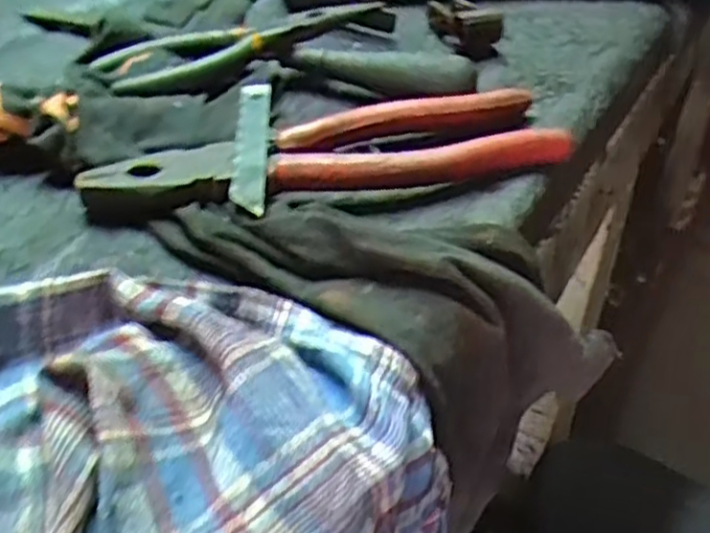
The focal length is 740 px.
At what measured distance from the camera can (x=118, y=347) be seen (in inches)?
8.56

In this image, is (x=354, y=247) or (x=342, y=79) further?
(x=342, y=79)

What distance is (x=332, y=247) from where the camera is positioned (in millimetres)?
254

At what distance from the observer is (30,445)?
8.15 inches

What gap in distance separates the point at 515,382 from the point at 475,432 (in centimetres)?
4.4

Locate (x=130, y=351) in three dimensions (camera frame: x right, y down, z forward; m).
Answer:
(-0.066, 0.025, 0.217)

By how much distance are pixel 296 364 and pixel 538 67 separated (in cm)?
25.6

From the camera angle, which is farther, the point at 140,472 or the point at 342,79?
the point at 342,79

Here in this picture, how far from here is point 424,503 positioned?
0.241 metres

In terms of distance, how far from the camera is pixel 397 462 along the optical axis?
0.211m

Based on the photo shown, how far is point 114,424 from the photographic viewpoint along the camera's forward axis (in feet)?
0.630

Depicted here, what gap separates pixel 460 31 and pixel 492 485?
0.233 meters

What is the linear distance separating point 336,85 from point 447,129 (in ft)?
0.220

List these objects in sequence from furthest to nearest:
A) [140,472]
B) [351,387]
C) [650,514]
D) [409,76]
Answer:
[650,514]
[409,76]
[351,387]
[140,472]

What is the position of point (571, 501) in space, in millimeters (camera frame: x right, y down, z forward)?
(186, 202, 636)

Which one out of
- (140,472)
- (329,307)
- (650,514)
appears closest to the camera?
(140,472)

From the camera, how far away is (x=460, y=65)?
0.343m

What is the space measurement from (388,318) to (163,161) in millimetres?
115

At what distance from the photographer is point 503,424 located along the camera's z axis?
11.70 inches

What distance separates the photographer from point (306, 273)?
10.14 inches

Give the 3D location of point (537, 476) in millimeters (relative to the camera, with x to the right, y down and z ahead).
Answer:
(159, 183, 646)

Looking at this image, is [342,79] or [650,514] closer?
[342,79]

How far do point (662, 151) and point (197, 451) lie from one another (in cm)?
150.3
